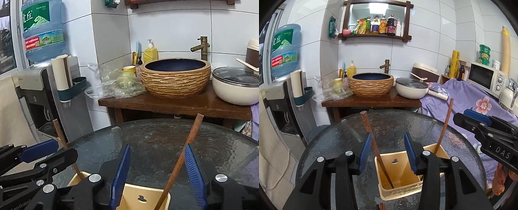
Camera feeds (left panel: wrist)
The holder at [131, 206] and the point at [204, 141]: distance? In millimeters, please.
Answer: 349 millimeters
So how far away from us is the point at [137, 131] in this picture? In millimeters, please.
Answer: 585 millimeters
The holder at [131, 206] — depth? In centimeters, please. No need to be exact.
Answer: 22 centimeters
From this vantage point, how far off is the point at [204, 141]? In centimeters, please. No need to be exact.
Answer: 47 centimeters
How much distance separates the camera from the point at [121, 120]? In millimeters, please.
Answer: 938 millimeters
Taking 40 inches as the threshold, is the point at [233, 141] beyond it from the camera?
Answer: No
